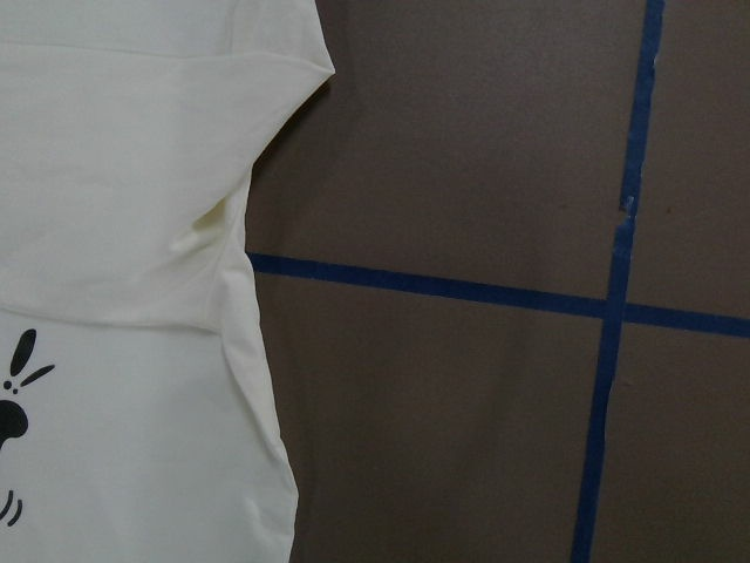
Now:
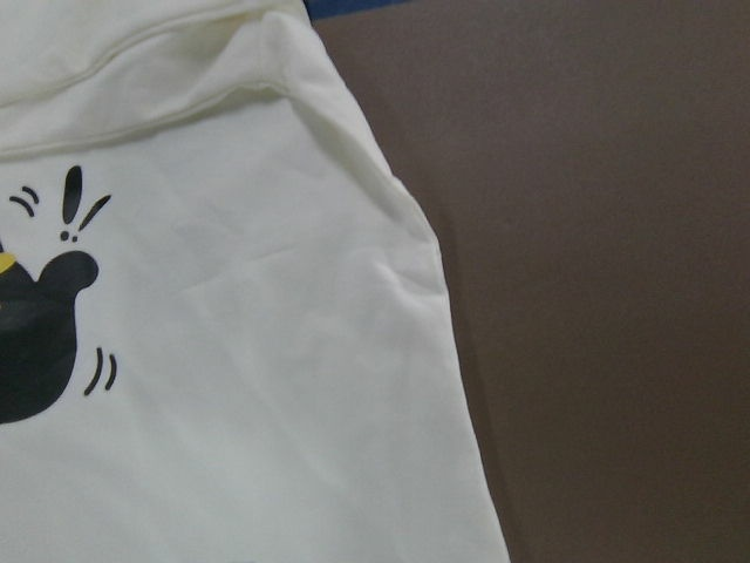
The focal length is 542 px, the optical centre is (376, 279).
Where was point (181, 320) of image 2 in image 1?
[83, 490]
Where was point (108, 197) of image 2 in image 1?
[52, 367]
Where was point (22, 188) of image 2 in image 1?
out of view
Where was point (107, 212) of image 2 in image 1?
[47, 380]
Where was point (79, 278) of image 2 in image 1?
[10, 426]
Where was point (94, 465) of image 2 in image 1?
out of view
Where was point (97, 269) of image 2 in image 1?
[27, 425]
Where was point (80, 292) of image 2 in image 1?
[8, 439]
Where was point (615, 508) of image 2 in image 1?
out of view
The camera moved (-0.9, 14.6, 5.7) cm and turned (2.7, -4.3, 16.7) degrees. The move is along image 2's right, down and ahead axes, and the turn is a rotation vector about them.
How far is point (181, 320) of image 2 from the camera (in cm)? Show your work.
Same point in image 1: (83, 490)
Lens distortion: small
Without the rotation = (83, 490) rotated by (-2.7, 4.3, -16.7) degrees = (202, 582)
Disparity in y = 582 − 320 = 262 px
Pixels from centre = 582 − 279 = 303 px
Depth = (focal length × move down − pixels from centre × move ahead) / disparity = (542 × 14.6 − 303 × 5.7) / 262 = (7913.2 − 1727.1) / 262 = 6186.1 / 262 = 23.6 cm
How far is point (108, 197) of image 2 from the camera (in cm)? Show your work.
Same point in image 1: (52, 367)
Lens distortion: small
Without the rotation = (52, 367) rotated by (-2.7, 4.3, -16.7) degrees = (142, 471)
Disparity in y = 471 − 197 = 274 px
Pixels from centre = 471 − 279 = 192 px
Depth = (focal length × move down − pixels from centre × move ahead) / disparity = (542 × 14.6 − 192 × 5.7) / 274 = (7913.2 − 1094.4) / 274 = 6818.8 / 274 = 24.9 cm
